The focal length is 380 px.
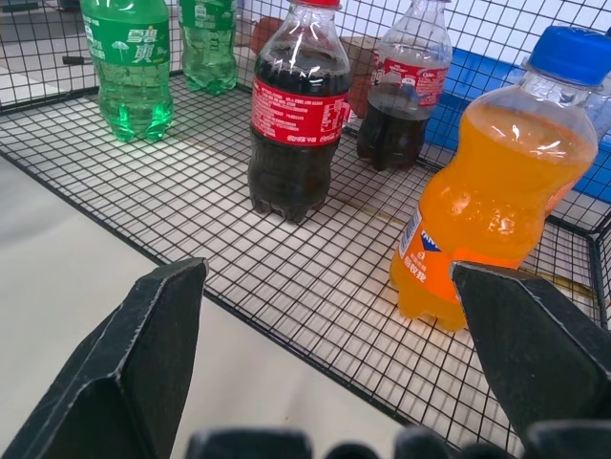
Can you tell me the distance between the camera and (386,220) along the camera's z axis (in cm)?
29.9

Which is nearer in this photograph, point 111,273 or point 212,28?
point 111,273

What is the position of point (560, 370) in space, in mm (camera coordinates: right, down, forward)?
(45, 25, 64)

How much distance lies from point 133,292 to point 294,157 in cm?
17.8

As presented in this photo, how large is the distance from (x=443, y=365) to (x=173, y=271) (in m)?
0.18

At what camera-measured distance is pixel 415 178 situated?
13.93 inches

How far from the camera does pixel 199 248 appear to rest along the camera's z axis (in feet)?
0.80

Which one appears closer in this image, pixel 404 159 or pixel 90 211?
pixel 90 211

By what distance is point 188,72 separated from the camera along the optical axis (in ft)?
1.35

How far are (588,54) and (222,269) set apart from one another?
204 millimetres

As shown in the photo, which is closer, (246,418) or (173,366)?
(173,366)

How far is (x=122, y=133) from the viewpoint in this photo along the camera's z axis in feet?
1.03

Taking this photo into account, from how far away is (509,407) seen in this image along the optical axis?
78mm

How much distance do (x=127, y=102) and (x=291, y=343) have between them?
0.755 ft

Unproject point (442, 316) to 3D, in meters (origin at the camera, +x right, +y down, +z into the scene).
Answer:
(0.082, 0.051, 0.217)

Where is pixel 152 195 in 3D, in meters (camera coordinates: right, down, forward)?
(-0.109, -0.024, 0.275)

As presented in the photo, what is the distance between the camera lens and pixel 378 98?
318mm

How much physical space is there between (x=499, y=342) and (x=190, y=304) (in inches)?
2.75

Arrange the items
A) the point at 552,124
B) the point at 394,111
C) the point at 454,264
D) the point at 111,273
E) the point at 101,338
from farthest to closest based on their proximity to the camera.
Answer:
the point at 394,111
the point at 111,273
the point at 552,124
the point at 454,264
the point at 101,338

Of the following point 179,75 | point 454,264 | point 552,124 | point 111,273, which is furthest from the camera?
point 179,75

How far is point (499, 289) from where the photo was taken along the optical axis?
81 millimetres

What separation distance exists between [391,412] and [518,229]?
107mm

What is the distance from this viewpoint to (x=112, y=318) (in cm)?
6.6
